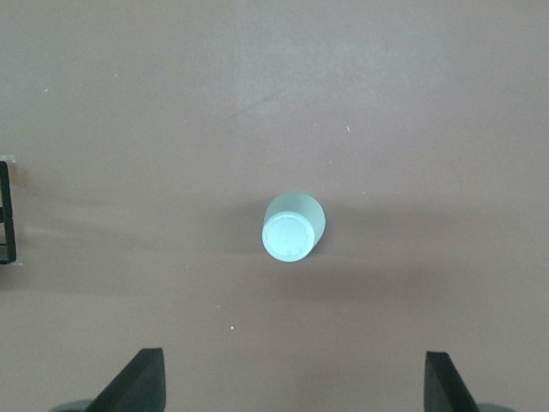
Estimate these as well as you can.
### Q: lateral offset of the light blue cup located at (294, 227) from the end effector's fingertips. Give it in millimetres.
Left 23 mm.

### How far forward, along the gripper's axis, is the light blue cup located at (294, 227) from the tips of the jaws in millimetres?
311 mm.

